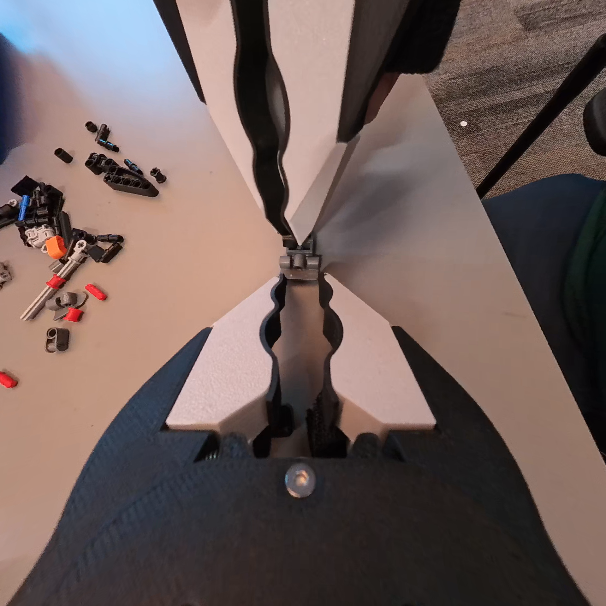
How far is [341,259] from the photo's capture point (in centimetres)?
16.0

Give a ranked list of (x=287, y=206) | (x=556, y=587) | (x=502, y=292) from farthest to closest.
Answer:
(x=502, y=292) > (x=287, y=206) > (x=556, y=587)

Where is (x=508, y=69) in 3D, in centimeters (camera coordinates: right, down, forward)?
(87.9, -100.0, 108.9)

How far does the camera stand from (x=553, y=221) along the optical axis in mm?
237

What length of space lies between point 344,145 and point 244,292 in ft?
0.338

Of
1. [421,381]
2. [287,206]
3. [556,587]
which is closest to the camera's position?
[556,587]

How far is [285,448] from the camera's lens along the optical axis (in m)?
0.137

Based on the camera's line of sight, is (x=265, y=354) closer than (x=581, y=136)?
Yes

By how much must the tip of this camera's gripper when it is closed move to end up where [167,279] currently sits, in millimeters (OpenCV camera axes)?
(-90, 0, 17)

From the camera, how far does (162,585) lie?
0.038 metres

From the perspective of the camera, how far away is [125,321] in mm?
164

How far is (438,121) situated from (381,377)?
196 mm

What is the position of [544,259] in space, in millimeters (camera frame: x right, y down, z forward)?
(213, -39, 224)

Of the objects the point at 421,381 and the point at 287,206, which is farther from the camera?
the point at 287,206

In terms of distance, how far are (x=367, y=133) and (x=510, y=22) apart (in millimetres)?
1738

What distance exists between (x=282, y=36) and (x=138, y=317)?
0.160m

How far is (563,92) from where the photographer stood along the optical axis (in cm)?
42.1

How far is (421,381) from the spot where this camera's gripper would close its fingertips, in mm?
94

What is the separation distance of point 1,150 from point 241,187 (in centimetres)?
21.5

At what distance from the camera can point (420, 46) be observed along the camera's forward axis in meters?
0.076

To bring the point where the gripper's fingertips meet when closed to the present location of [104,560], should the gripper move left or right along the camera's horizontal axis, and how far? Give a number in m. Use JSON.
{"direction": "left", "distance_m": 0.031}

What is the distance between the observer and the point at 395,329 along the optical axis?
0.093m

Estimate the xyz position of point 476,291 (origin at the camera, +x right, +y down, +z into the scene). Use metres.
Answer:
(0.101, -0.007, 0.147)

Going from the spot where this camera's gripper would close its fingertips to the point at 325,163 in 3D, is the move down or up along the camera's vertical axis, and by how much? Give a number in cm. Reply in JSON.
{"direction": "up", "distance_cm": 3.4}

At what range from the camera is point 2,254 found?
0.609ft

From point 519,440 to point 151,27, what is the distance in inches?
16.44

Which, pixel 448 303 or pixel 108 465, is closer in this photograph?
pixel 108 465
